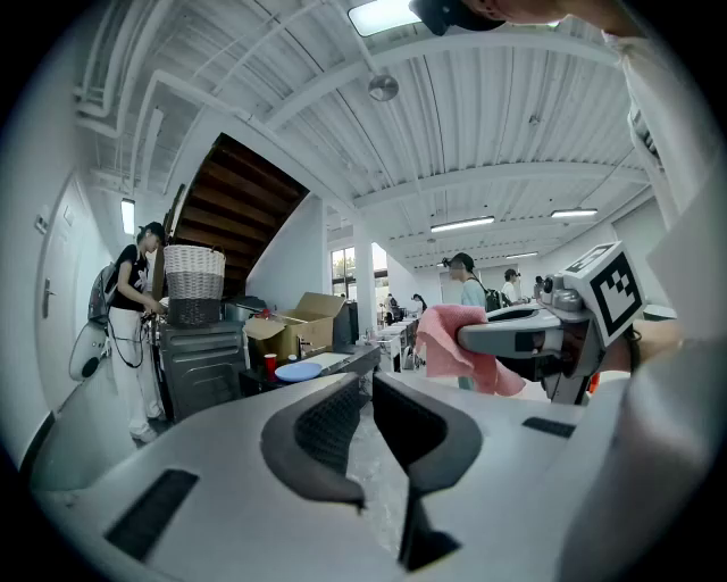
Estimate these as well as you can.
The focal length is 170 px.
Question: How far is point (452, 161) from point (258, 201) (cm)? A rough figure will do.
Answer: 253 centimetres

Question: How far is point (354, 347) from point (423, 247) (cm)? A rough figure will do.
Answer: 371 centimetres

Question: How far is point (407, 224) from point (356, 235) (cm)? A rough figure will do.
Answer: 137 centimetres

Question: distance from camera to point (407, 224) (cm)? A rough figure will do.
Answer: 352 centimetres

